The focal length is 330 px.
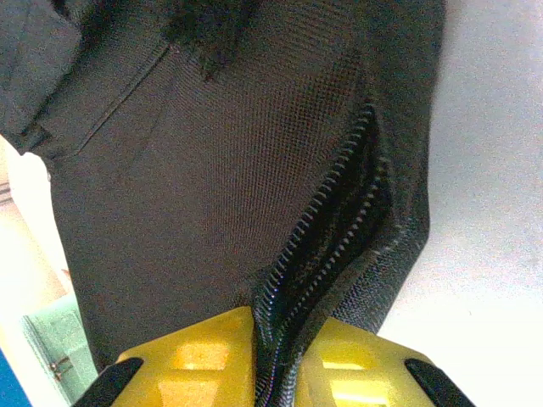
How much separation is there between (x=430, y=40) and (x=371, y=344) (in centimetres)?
7.3

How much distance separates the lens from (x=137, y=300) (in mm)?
203

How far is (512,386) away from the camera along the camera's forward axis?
0.105 m

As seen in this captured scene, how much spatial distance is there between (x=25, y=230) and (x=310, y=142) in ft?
2.587

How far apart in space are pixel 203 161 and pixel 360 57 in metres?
0.079

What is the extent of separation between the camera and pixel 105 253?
8.78 inches

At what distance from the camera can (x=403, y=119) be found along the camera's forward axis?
84 millimetres

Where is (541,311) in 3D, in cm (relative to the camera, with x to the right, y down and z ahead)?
(7.5, 3.0, 9.1)

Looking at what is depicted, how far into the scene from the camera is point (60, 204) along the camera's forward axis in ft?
0.865

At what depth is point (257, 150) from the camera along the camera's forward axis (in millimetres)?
120

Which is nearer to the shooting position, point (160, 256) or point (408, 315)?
point (408, 315)

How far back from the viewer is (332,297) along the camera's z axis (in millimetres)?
76

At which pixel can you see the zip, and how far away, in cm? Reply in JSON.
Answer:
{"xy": [335, 220], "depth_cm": 8.3}

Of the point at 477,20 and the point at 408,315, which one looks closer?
the point at 477,20

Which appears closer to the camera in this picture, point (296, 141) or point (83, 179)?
point (296, 141)

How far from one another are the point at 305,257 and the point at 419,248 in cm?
4.3

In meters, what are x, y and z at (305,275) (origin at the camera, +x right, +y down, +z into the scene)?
(0.009, 0.018, 0.081)

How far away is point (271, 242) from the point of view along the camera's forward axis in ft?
0.409
